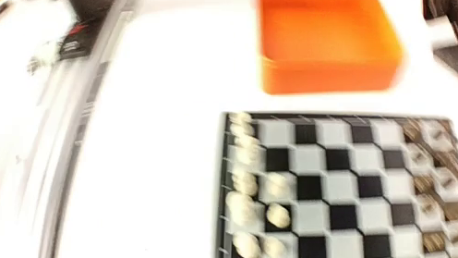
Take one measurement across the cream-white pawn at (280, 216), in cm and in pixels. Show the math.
Physical size ≈ 2.3 cm
Edge pixels: (268, 210), (289, 221)
Apparent size = √((289 - 268)² + (221 - 210)²) = 24 px
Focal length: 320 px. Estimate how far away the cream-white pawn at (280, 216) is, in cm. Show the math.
Distance from the camera = focal length · physical size / apparent size = 320 · 2.3 / 24 = 30.7 cm
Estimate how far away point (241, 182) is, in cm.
31.9
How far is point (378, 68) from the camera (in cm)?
35.4
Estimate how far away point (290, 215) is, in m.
0.304
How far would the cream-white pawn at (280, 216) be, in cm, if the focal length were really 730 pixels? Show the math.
Distance from the camera = focal length · physical size / apparent size = 730 · 2.3 / 24 = 70.0 cm
